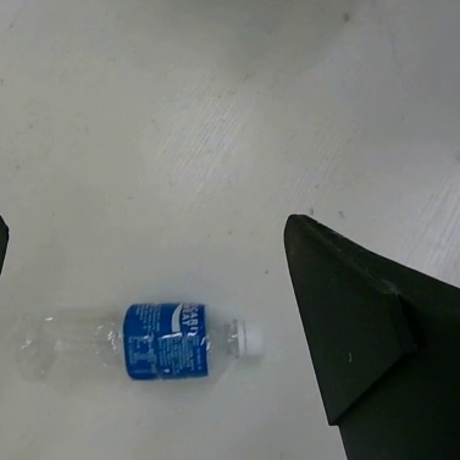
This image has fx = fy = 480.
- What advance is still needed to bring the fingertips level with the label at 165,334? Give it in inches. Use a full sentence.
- In the gripper's forward direction, the gap from the tips to the label at 165,334 measures 2.4 in.
